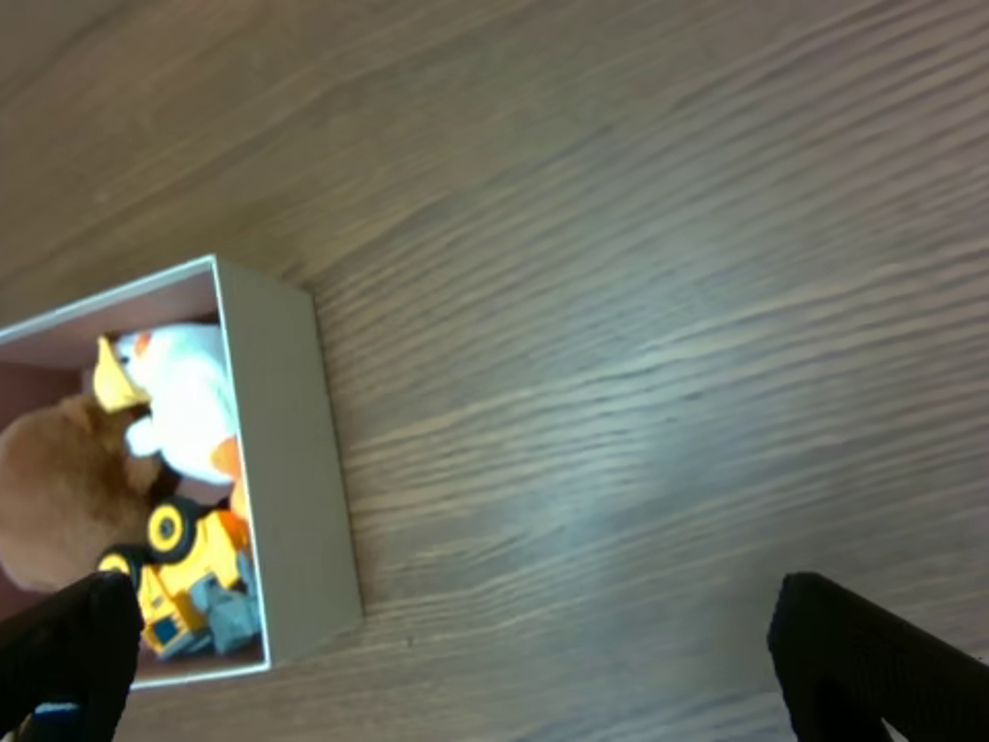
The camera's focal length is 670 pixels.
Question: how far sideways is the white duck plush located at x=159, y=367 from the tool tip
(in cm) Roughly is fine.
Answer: Left 16 centimetres.

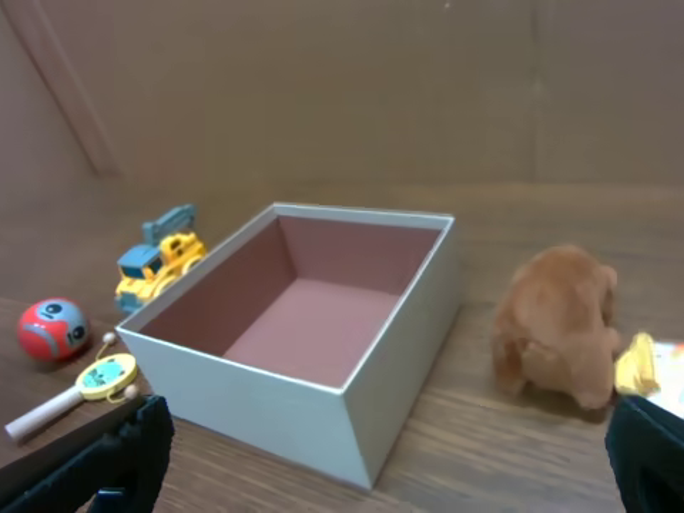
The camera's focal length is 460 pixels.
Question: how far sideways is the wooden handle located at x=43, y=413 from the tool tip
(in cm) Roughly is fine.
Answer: Left 28 centimetres.

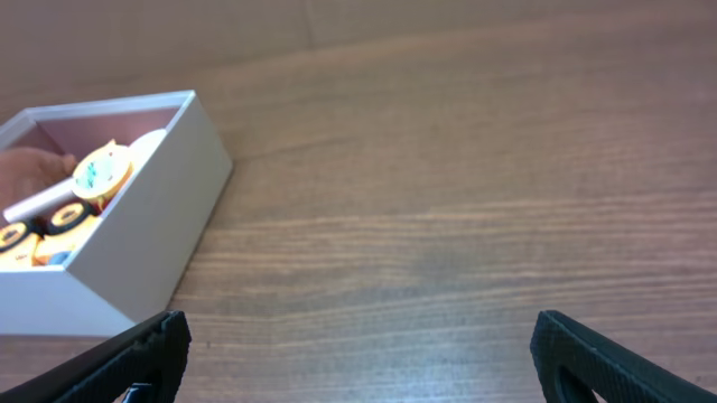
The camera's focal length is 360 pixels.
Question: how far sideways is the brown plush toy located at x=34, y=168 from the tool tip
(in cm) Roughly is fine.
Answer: Left 28 centimetres.

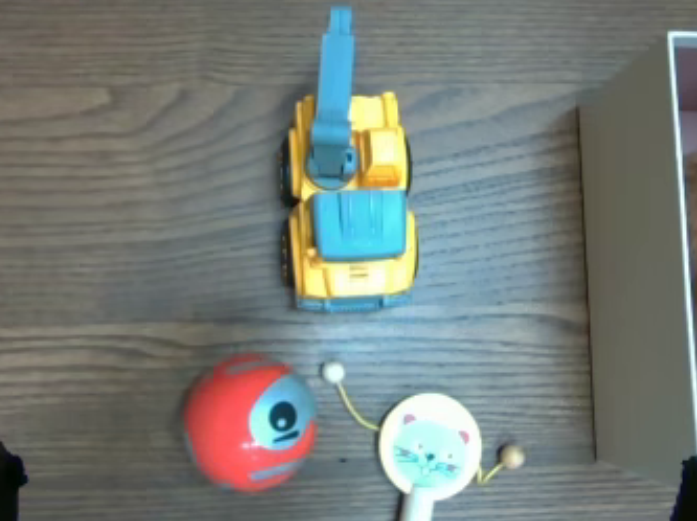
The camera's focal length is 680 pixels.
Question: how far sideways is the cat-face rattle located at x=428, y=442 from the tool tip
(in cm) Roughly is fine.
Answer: Right 4 centimetres.

